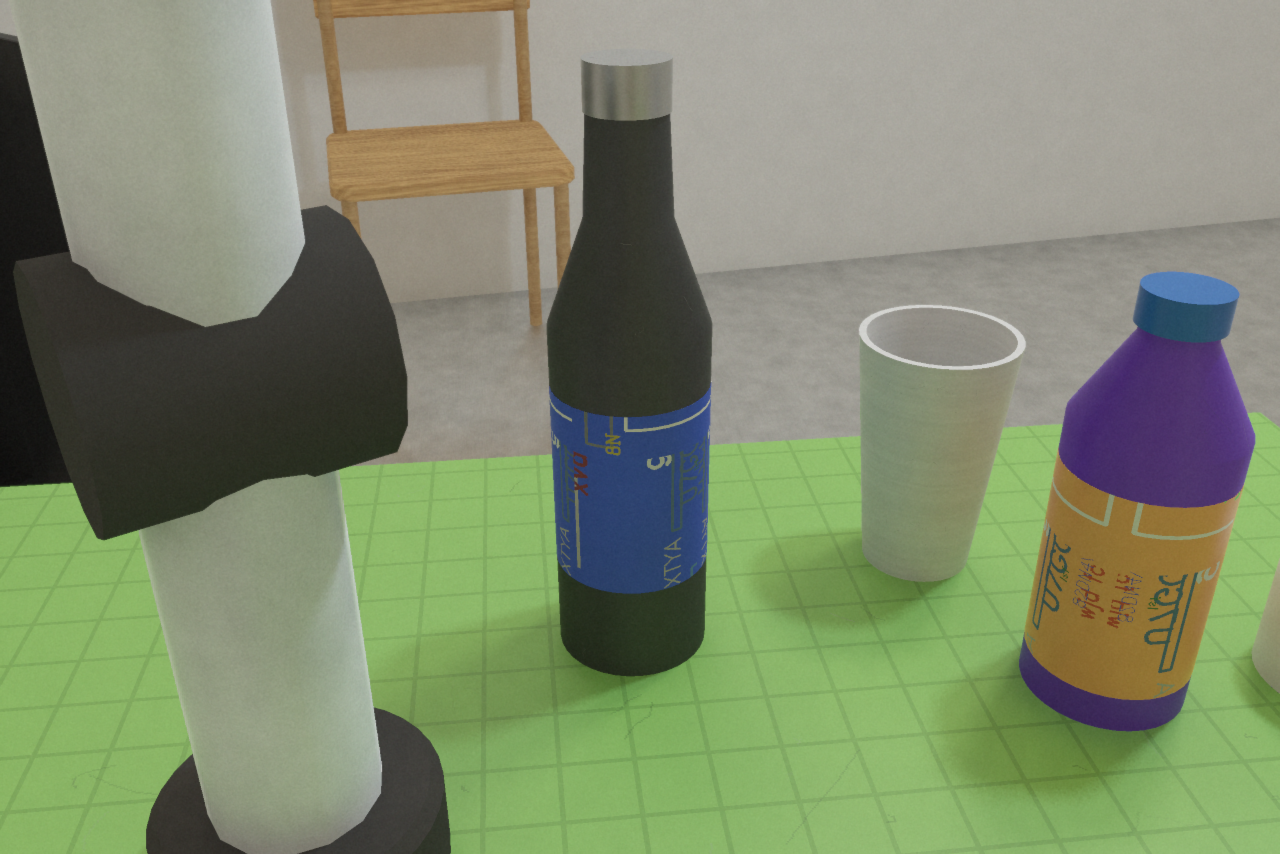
The 3D distance between the bottle at (1140, 513) and the cup at (930, 432) comes to 10.0 cm.
From pixel (802, 68) to pixel (315, 717) it is 265.8 cm.
The range from the camera to pixel (683, 533) is 43.6 cm.
The depth of the bottle at (1140, 513) is 38.9 cm.
